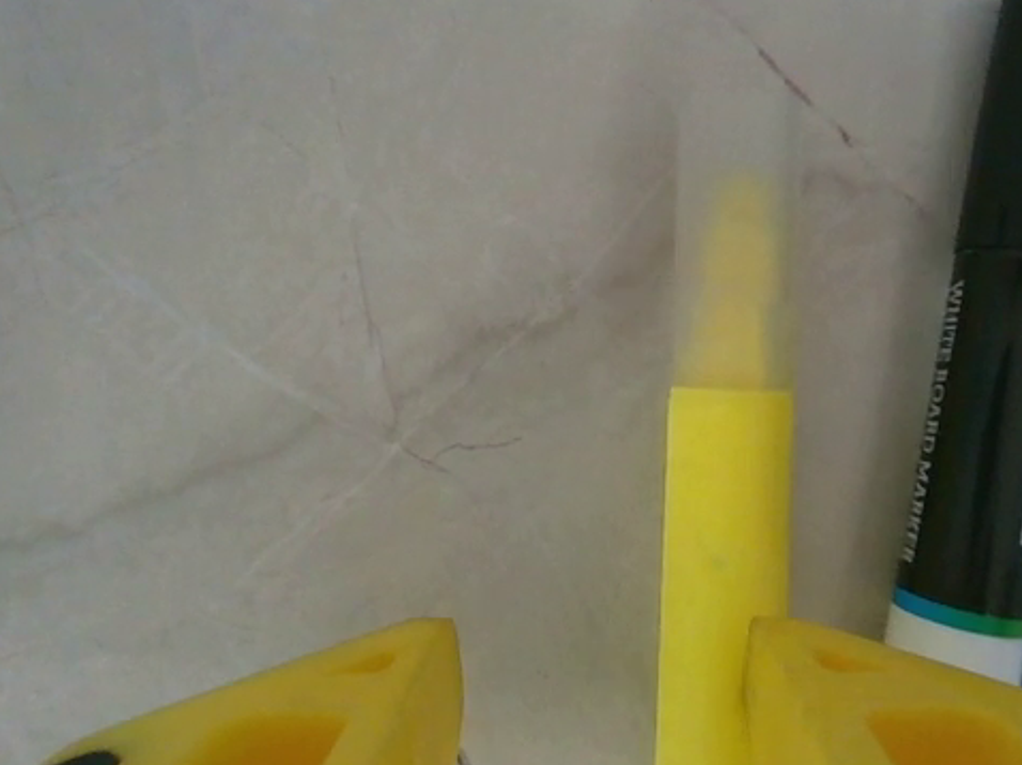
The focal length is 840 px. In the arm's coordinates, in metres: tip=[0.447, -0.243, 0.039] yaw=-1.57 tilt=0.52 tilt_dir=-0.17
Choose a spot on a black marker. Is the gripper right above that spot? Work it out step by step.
Black marker: at (1005, 345)
Spot straight below the gripper: (592, 626)
Error right in the image ≈ 0.047 m
Error up in the image ≈ 0.036 m
Image right, in the arm's axes = (cos(yaw), sin(yaw)) = (cos(-1.57), sin(-1.57)) = (0.001, -1.000)
Image up, in the arm's axes = (-sin(yaw), cos(yaw)) = (1.000, 0.001)
Move = error right * image right + error up * image up = 0.047 * (0.001, -1.000) + 0.036 * (1.000, 0.001) = (0.036, -0.047) m
Target = tip + move = (0.447, -0.243) + (0.036, -0.047) = (0.483, -0.290) m
Length of the move = sqrt(0.036^2 + (-0.047)^2) = 0.059 m
Lined up (within 0.02 m)? 0.059 >= 0.02, so no
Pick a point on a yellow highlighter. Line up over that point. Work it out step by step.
Yellow highlighter: at (725, 537)
Spot straight below the gripper: (592, 626)
Error right in the image ≈ 0.015 m
Error up in the image ≈ 0.014 m
Image right, in the arm's axes = (cos(yaw), sin(yaw)) = (cos(-1.57), sin(-1.57)) = (0.001, -1.000)
Image up, in the arm's axes = (-sin(yaw), cos(yaw)) = (1.000, 0.001)
Move = error right * image right + error up * image up = 0.015 * (0.001, -1.000) + 0.014 * (1.000, 0.001) = (0.014, -0.015) m
Target = tip + move = (0.447, -0.243) + (0.014, -0.015) = (0.461, -0.258) m
Length of the move = sqrt(0.014^2 + (-0.015)^2) = 0.021 m
Already lined up (within 0.02 m)? 0.021 >= 0.02, so no
